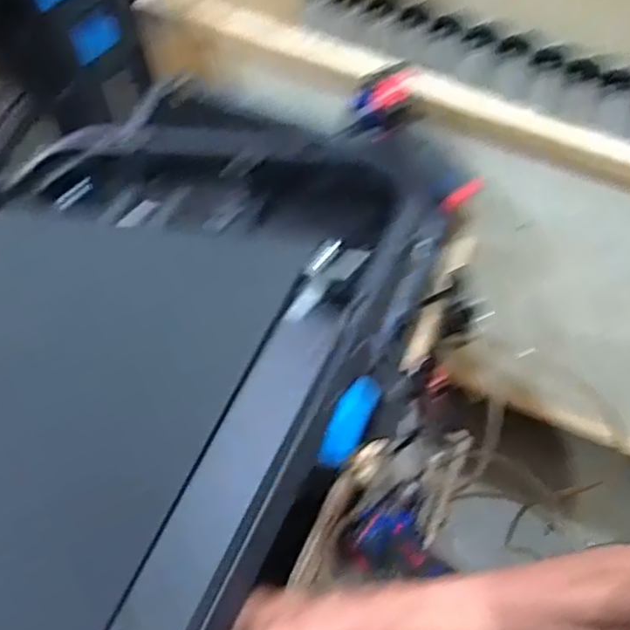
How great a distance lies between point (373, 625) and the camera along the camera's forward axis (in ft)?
1.292

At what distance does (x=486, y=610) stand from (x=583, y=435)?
1171 mm

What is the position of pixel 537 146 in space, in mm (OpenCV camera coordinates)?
(298, -215, 942)

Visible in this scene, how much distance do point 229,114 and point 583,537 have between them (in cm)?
114.7

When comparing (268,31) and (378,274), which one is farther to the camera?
(268,31)

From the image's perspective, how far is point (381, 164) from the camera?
1.016m

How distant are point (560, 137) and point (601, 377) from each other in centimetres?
62.7

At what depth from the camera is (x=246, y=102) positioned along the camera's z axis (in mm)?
1089

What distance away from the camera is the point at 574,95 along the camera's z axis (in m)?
1.368

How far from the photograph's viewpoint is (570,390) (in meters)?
1.367

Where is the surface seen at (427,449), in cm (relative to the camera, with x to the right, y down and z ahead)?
(16.6, 20.1, 97.7)

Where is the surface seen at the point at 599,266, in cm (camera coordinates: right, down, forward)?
(50.7, -7.8, 122.5)

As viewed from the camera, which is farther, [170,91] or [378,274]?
[170,91]

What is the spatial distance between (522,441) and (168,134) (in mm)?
1136

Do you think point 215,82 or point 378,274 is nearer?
point 378,274

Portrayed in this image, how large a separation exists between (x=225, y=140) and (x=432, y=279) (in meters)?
0.369

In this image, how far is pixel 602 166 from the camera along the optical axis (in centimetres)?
91.4

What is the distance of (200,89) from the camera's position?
1.088m

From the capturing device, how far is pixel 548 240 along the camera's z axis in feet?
4.209

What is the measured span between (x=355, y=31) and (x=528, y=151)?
742mm

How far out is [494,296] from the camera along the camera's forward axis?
50.66 inches
